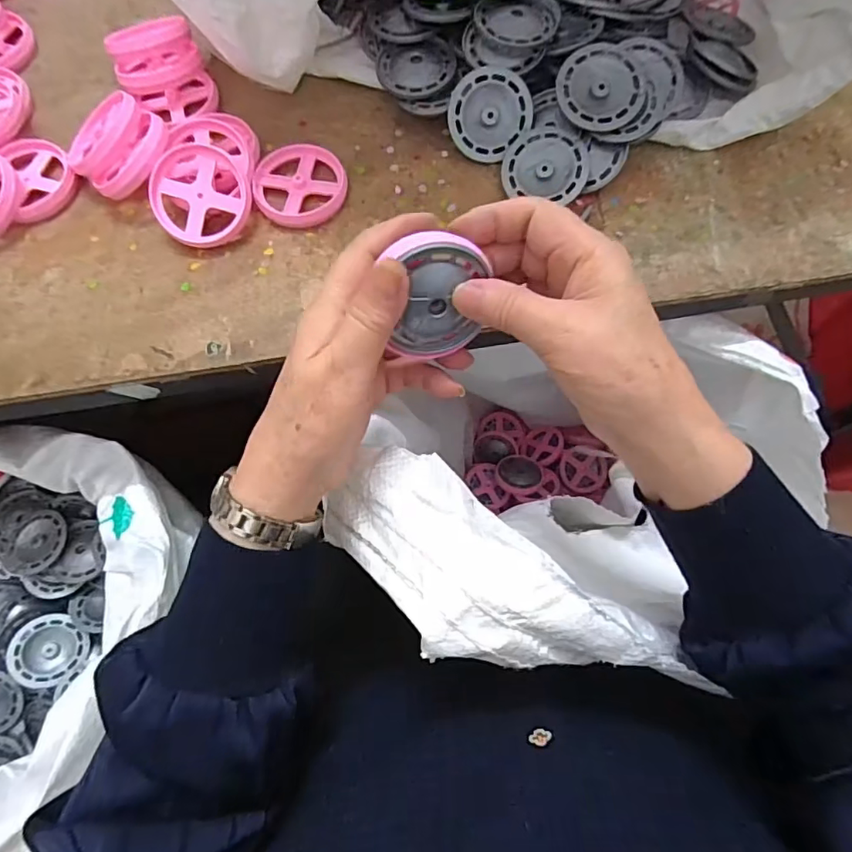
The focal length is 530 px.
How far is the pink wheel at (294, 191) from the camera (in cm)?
37.5
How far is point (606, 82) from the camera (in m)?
0.351
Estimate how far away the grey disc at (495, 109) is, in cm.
37.3
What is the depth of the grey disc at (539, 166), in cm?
36.9
